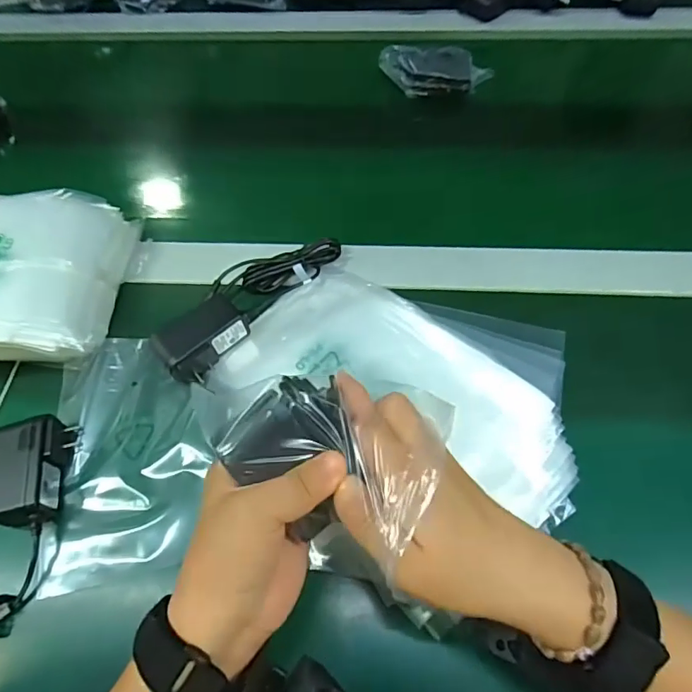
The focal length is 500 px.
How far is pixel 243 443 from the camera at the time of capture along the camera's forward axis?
23.5cm

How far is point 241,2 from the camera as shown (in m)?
0.733

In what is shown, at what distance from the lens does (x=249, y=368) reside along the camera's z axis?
15.78 inches

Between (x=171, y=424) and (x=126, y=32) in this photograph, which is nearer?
(x=171, y=424)

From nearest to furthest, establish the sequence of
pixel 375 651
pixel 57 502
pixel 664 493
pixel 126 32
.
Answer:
pixel 375 651 → pixel 57 502 → pixel 664 493 → pixel 126 32

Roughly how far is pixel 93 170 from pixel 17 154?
0.471ft

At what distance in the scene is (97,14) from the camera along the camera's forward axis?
29.35 inches

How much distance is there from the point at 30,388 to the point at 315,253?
273 millimetres

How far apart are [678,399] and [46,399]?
0.545m

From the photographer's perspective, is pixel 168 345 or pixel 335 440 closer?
pixel 335 440

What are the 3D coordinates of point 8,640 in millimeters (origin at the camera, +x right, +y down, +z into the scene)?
(-218, 190, 320)

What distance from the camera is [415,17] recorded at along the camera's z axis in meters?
0.732

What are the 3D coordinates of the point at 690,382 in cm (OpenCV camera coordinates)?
(29.6, 3.1, 42.6)

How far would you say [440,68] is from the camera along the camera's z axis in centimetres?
60.3

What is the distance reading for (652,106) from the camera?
3.372 feet

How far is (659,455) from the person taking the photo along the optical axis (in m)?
0.433

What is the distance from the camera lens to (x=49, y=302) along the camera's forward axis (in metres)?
0.393

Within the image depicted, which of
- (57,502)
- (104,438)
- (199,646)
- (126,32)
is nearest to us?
(199,646)

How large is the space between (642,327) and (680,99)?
0.800 meters

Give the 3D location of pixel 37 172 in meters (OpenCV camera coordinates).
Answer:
(-0.669, -0.376, 1.077)

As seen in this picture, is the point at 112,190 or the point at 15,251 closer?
the point at 15,251

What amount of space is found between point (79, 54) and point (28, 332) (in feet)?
2.952

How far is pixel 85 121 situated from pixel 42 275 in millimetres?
850
